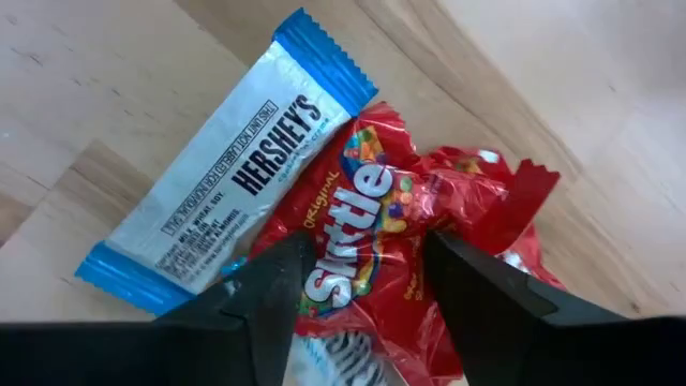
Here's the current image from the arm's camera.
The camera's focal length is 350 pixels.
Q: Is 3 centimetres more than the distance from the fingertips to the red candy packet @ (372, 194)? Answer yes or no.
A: Yes
